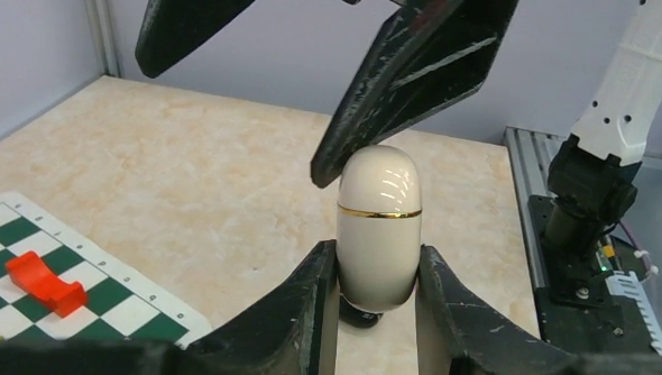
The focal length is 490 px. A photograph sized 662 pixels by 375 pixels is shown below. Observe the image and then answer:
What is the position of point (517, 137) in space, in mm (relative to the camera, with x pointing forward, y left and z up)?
(816, -325, 87)

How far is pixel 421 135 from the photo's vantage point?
0.795 meters

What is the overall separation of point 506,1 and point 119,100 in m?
0.762

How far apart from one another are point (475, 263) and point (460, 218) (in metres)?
0.082

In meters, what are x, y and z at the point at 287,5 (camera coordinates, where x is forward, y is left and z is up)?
(0.801, 0.068, 0.296)

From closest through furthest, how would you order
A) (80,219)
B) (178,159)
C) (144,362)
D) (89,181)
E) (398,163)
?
1. (144,362)
2. (398,163)
3. (80,219)
4. (89,181)
5. (178,159)

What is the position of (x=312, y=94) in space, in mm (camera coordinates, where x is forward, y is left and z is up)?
(879, 31, 166)

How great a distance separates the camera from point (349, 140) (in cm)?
14.6

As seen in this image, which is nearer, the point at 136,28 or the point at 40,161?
the point at 40,161

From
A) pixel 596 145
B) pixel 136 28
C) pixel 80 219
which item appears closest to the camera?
pixel 596 145

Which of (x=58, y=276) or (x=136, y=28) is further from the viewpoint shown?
(x=136, y=28)

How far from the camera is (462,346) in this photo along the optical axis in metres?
0.073

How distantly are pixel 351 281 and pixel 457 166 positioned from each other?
2.083 feet

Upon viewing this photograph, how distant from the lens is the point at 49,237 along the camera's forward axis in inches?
21.33

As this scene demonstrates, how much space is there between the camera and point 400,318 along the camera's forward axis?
48.2cm

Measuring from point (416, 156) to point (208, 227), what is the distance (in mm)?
334

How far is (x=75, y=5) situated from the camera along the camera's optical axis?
827 millimetres

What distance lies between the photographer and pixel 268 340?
0.078 meters

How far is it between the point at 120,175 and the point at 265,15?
1.175ft

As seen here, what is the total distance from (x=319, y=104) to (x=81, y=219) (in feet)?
1.488

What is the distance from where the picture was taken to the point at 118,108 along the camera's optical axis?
2.593 feet

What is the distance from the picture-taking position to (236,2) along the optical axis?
0.636 feet

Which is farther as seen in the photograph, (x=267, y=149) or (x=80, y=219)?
(x=267, y=149)
